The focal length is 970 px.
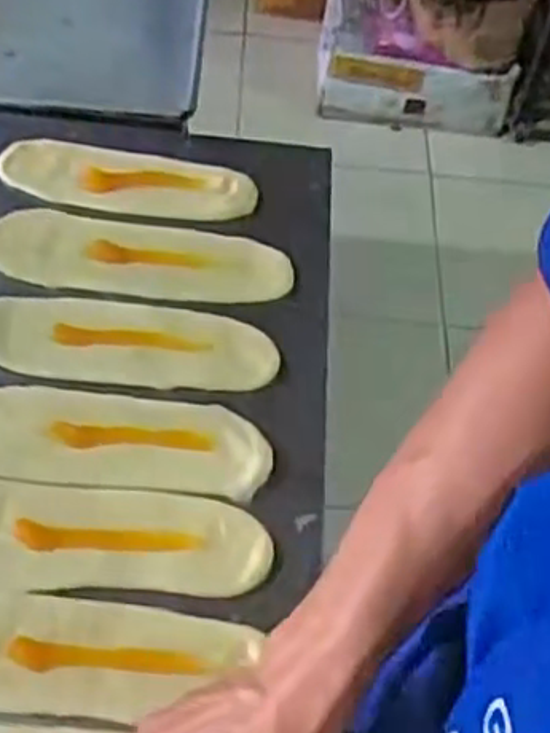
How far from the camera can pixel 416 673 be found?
461mm

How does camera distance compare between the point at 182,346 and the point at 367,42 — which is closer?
the point at 182,346

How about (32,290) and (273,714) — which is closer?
(273,714)

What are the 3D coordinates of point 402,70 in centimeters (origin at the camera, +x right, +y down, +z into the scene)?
(26.2, -60.6, 205.5)

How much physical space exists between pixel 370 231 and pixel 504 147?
1.404 feet

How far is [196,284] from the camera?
68.2cm

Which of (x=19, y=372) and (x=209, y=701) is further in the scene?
(x=19, y=372)

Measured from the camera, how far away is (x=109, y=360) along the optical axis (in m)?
0.638

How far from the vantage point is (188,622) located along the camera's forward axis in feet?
1.763

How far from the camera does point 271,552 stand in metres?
0.568

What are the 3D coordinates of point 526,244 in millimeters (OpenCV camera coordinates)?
(504, -242, 1984)

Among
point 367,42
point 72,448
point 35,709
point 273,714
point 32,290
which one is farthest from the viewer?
point 367,42

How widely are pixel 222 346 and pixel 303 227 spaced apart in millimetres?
128

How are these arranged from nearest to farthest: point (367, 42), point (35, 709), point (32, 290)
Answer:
point (35, 709), point (32, 290), point (367, 42)

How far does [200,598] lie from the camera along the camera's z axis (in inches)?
21.66

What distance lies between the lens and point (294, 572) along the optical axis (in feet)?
1.855

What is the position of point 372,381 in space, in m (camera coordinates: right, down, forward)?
(0.179, 0.030, 1.794)

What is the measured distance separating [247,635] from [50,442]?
175 millimetres

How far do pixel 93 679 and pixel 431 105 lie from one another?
1.780 metres

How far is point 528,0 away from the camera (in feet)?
7.093

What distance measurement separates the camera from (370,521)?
41.3 cm

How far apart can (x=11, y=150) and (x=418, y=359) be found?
3.925ft

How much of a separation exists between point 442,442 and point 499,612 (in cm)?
8.4
